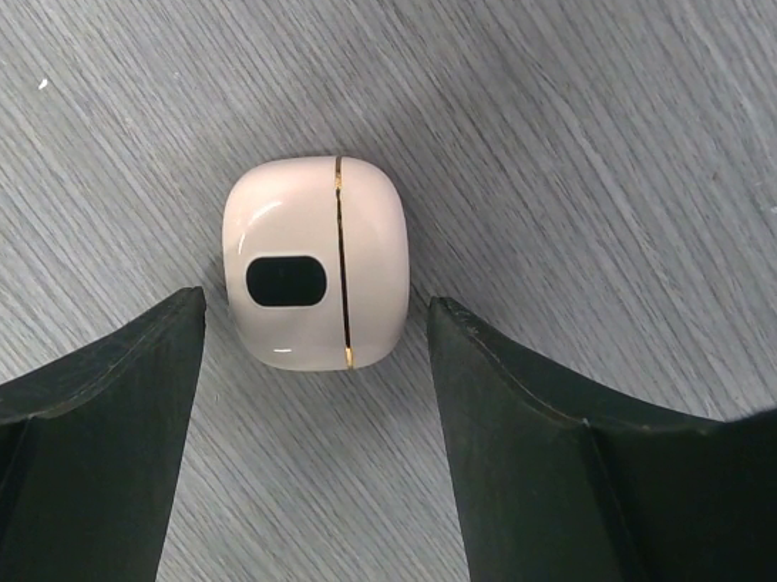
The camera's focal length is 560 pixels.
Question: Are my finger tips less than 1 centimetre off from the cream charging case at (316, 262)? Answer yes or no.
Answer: No

